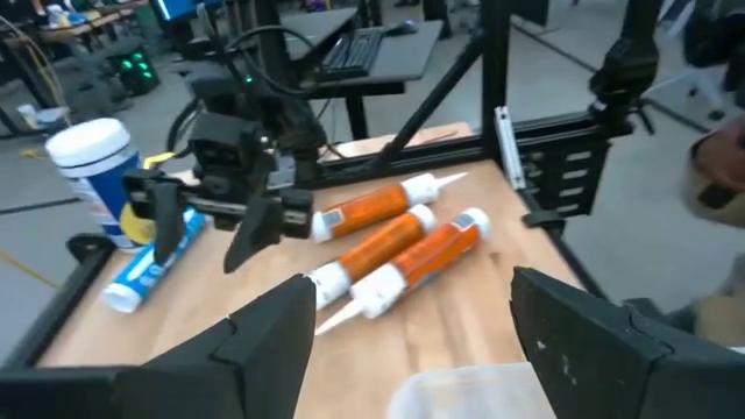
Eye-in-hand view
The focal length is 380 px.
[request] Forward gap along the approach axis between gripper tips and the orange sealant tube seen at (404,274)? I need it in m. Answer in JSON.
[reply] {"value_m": 0.327}
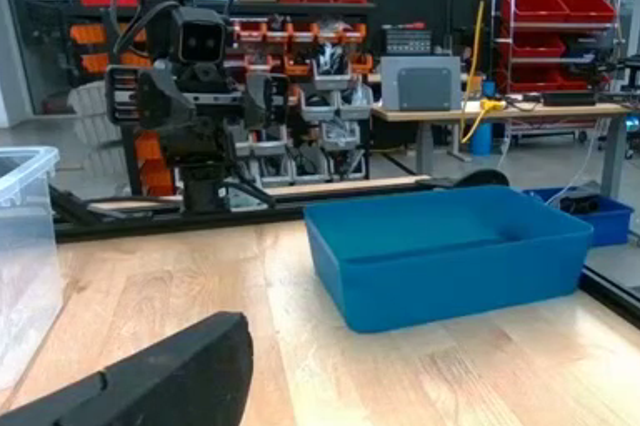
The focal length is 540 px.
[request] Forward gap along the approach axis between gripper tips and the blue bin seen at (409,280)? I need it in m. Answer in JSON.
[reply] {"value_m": 0.312}
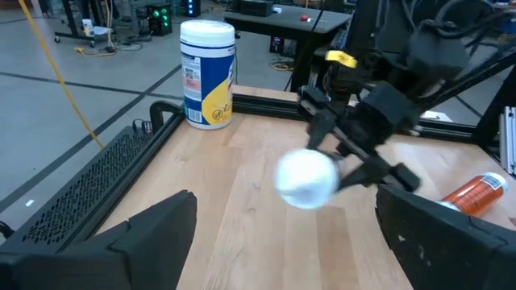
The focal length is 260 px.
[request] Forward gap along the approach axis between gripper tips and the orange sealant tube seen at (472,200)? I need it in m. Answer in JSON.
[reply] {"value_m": 0.255}
